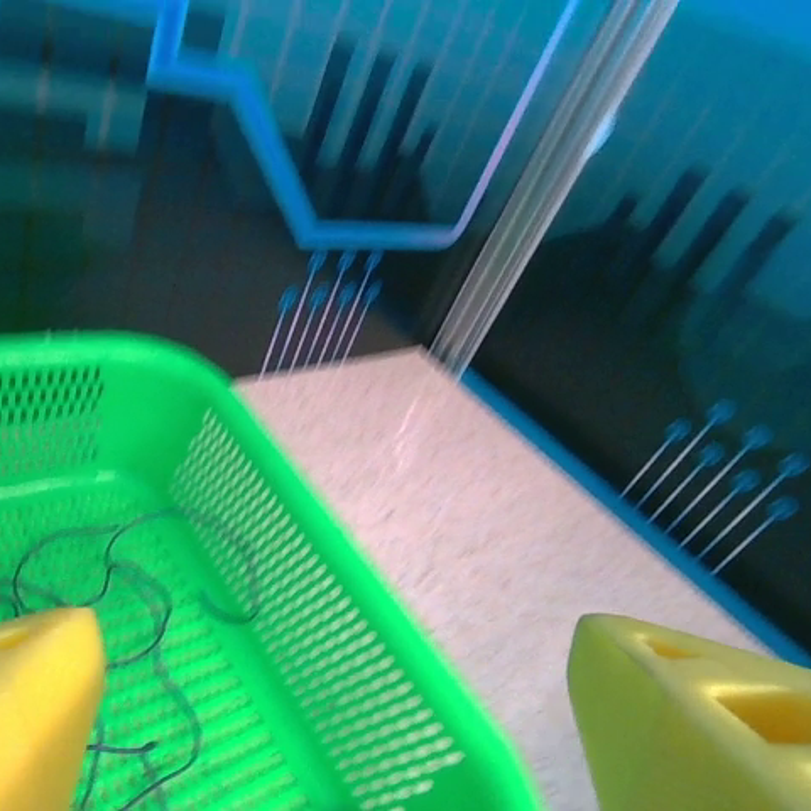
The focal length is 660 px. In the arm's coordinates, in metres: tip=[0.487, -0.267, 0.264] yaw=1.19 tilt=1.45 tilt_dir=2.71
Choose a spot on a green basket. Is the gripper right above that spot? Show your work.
Green basket: pixel (293, 558)
Going straight down, the gripper lands: below the picture
Offset right in the picture: about 0.047 m
Offset up in the picture: about 0.195 m
Picture right, in the arm's axes = (cos(yaw), sin(yaw)) = (cos(1.19), sin(1.19)) = (0.372, 0.928)
Picture up, in the arm's axes = (-sin(yaw), cos(yaw)) = (-0.928, 0.372)
Move = offset right * picture right + offset up * picture up = 0.047 * (0.372, 0.928) + 0.195 * (-0.928, 0.372) = (-0.163, 0.116) m
Goal = tip + move = (0.487, -0.267) + (-0.163, 0.116) = (0.324, -0.151) m
Distance to move = sqrt((-0.163)^2 + 0.116^2) = 0.200 m
Lined up (within 0.02 m)? 0.200 >= 0.02, so no
